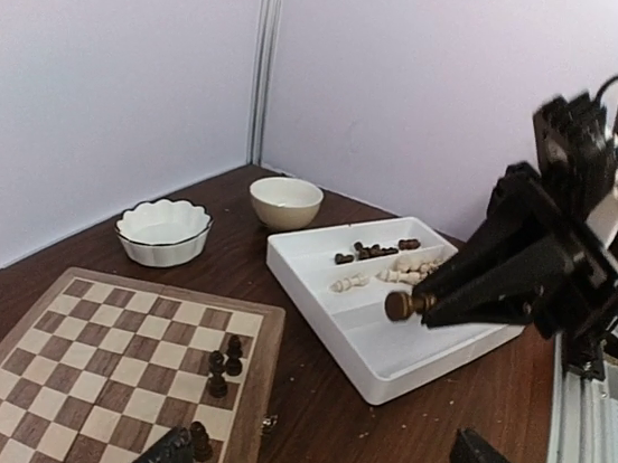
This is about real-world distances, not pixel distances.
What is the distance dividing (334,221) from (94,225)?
41.6 centimetres

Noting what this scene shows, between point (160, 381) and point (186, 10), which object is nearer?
point (160, 381)

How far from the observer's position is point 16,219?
17.93 inches

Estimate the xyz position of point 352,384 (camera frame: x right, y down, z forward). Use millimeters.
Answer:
(43, 153, 356)

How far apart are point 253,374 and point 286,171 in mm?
659

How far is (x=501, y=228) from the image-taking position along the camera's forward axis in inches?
7.23

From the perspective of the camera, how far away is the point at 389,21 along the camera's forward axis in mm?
656

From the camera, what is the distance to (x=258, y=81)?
843 millimetres

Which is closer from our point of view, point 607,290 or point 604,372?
point 607,290

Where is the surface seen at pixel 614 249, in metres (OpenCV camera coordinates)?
(0.184, 0.008, 0.176)

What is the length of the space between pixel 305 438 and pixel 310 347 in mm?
115

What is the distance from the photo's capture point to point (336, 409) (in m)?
0.326

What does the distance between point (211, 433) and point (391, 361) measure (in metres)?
0.209

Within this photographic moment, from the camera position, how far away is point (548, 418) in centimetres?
32.1

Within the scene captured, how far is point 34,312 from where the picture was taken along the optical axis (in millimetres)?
338

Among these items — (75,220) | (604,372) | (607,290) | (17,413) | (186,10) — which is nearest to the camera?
(607,290)

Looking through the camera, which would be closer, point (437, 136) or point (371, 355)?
point (371, 355)

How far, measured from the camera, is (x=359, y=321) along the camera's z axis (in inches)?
16.95

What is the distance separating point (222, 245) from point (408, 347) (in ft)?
1.000

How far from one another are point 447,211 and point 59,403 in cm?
71.3

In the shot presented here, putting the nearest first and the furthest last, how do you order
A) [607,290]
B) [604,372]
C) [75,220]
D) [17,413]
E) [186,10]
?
[607,290] → [17,413] → [604,372] → [75,220] → [186,10]

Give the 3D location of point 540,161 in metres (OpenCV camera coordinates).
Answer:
(0.107, -0.034, 0.151)

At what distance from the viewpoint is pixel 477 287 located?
0.174m
